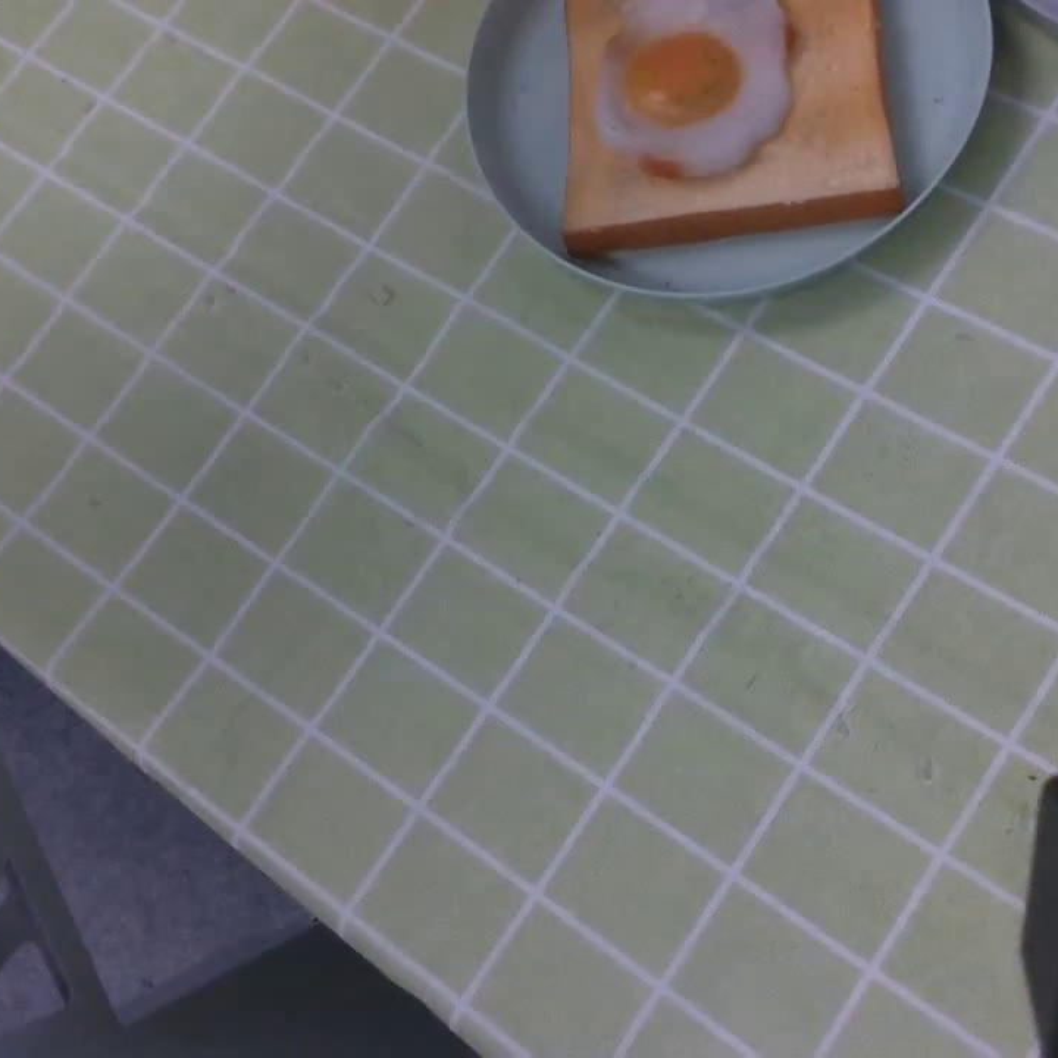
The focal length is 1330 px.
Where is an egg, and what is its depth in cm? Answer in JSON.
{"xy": [694, 68], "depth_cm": 46.7}
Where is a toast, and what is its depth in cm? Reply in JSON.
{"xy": [819, 178], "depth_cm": 45.0}
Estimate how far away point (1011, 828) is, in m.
0.40
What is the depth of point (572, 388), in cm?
47.0
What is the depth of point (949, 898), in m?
0.39
